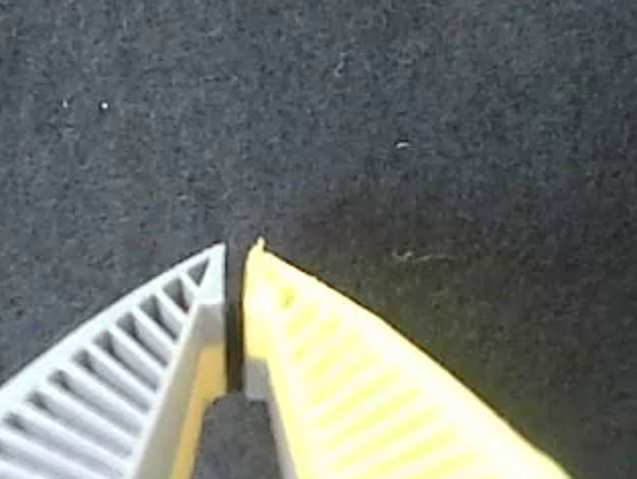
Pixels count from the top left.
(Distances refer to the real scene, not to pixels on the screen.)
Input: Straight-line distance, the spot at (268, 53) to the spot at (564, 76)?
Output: About 4.9 centimeters, straight-line.
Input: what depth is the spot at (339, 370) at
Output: About 10.8 centimeters.
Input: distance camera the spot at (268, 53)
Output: About 15.4 centimeters.
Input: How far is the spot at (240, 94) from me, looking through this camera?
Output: The depth is 15.5 centimeters.
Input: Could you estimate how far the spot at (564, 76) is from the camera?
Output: I'd say 14.7 centimeters.
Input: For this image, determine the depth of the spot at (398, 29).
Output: About 15.2 centimeters from the camera.
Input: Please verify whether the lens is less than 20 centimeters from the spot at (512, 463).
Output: Yes
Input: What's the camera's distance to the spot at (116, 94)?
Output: That's 15.6 centimeters.
